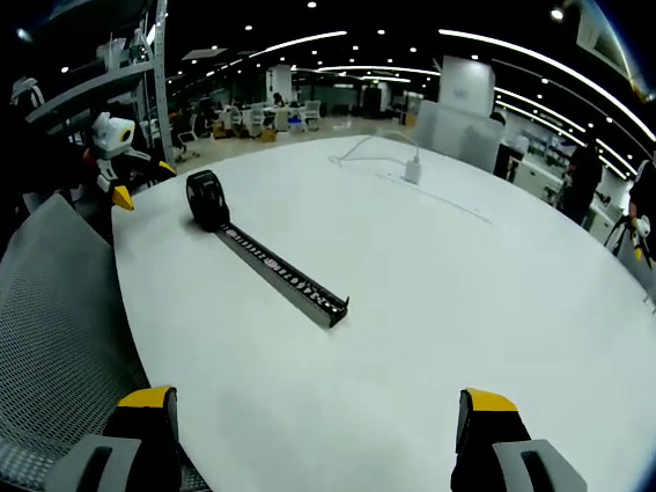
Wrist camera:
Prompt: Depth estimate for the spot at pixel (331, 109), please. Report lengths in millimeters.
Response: 5192 mm

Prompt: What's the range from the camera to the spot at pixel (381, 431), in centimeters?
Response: 13.7 cm

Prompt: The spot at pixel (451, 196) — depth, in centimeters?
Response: 53.1 cm

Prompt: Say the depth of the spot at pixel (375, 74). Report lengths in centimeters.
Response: 486.8 cm

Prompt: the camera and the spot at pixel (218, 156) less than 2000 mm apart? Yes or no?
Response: no

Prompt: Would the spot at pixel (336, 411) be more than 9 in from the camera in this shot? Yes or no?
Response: no

